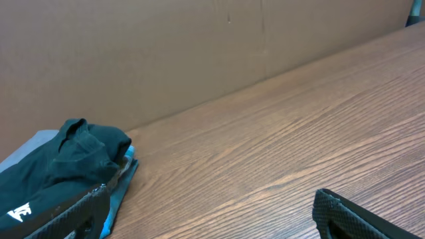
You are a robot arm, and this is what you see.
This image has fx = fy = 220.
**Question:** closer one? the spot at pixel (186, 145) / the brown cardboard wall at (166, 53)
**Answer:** the spot at pixel (186, 145)

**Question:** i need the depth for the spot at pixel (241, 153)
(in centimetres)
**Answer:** 39.3 cm

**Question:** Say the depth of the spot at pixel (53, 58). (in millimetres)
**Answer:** 472 mm

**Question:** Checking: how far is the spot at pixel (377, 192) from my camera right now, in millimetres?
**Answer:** 261 mm

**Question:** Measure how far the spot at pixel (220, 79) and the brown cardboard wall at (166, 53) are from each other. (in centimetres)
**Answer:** 17.0 cm

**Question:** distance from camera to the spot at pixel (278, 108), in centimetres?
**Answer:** 50.2 cm

